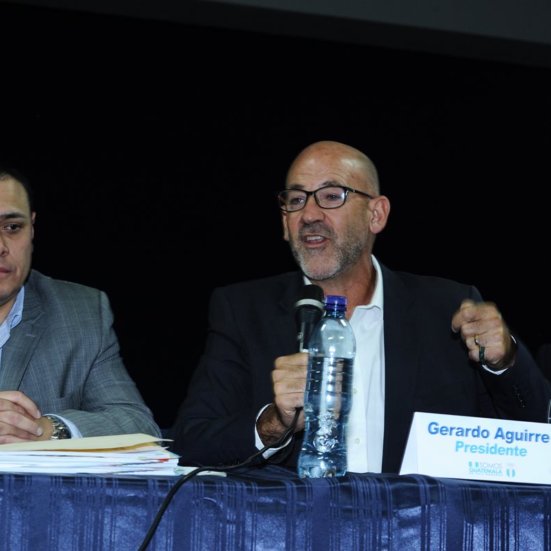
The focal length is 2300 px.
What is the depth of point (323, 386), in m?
3.064
